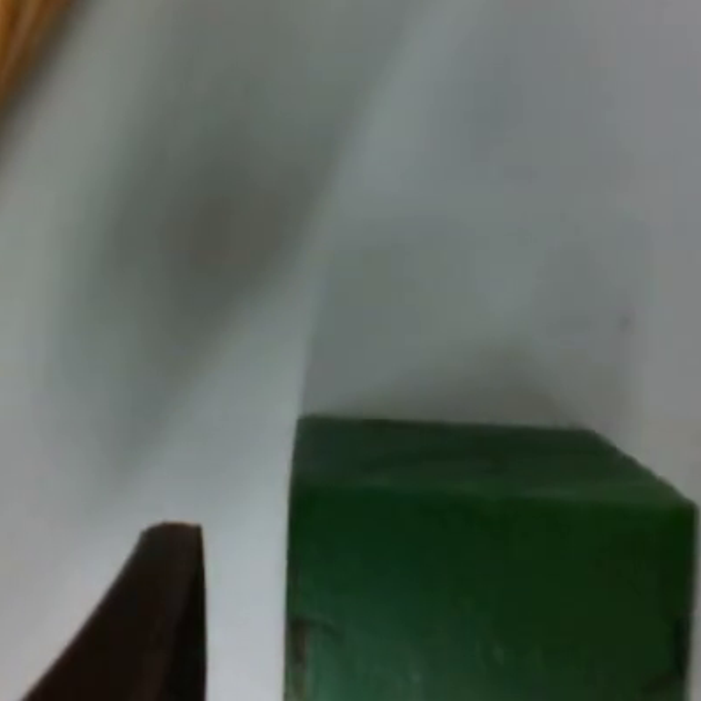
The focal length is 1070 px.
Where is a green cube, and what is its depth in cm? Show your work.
Location: (488, 562)
Endpoints: (287, 558), (696, 564)
Apparent size = √((696 - 287)² + (564 - 558)²) = 409 px
True size ≈ 4.8 cm
Depth = focal length × true size / apparent size = 1070 × 4.8 / 409 = 12.6 cm
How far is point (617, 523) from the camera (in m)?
0.128
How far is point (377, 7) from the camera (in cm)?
17.4
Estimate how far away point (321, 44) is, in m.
0.175
